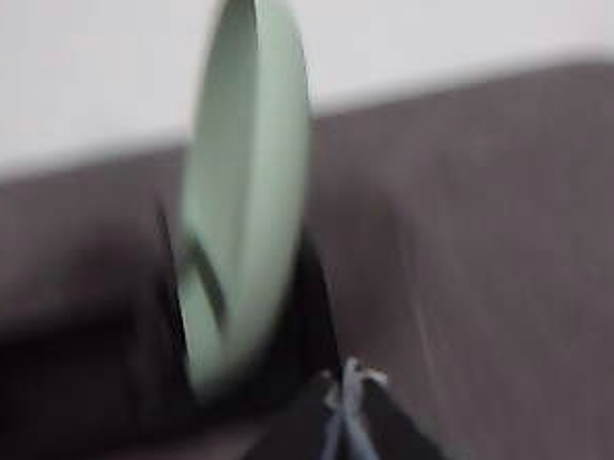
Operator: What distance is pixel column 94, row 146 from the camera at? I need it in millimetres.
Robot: roughly 786 mm
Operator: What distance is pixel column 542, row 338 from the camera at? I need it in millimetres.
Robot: roughly 452 mm
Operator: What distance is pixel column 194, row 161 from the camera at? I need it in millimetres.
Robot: roughly 524 mm
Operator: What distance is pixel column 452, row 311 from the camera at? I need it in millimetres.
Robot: roughly 486 mm
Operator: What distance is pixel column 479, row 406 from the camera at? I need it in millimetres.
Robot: roughly 413 mm
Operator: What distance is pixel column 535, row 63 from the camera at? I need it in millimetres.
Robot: roughly 829 mm
